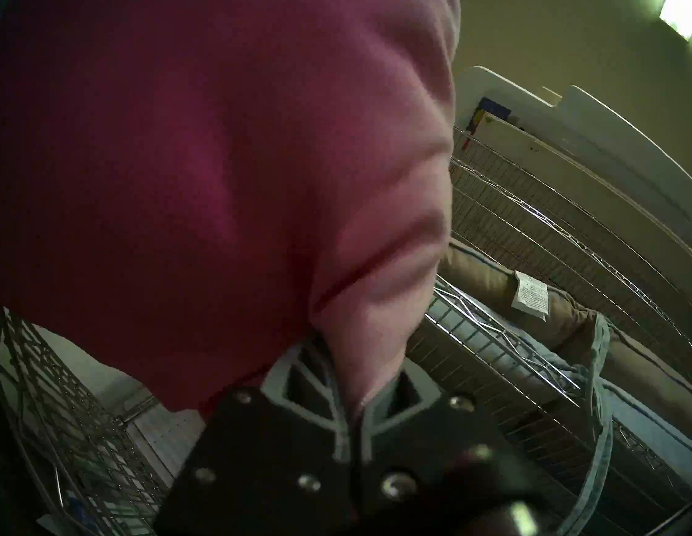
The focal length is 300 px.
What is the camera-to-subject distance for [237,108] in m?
0.088

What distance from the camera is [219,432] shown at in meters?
0.067

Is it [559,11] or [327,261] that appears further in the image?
[559,11]

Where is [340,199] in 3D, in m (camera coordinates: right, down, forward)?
(-0.002, -0.022, 0.093)

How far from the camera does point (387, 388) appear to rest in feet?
0.292

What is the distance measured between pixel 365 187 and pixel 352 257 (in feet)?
0.075

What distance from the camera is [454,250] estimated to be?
1.554ft

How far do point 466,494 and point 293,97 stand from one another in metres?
0.108

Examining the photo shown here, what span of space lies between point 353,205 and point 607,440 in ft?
1.197

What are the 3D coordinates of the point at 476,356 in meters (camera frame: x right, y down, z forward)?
(0.165, 0.112, 0.366)

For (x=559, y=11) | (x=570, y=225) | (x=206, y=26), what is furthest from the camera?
(x=559, y=11)

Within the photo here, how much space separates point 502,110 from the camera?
0.770 meters

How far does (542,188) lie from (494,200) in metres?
0.130

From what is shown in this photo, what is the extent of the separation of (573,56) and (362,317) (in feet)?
6.826

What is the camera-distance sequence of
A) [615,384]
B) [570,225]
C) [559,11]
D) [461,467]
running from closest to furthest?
[461,467], [615,384], [570,225], [559,11]

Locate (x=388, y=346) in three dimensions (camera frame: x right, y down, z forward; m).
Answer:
(0.014, 0.025, 0.096)

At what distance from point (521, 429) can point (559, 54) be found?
1942mm

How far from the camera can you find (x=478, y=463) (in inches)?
2.23

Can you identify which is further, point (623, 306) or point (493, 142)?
point (493, 142)

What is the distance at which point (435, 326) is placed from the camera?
1.267ft

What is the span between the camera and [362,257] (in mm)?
94

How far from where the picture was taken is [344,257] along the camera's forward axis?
94 mm

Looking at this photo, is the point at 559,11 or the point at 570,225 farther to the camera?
the point at 559,11
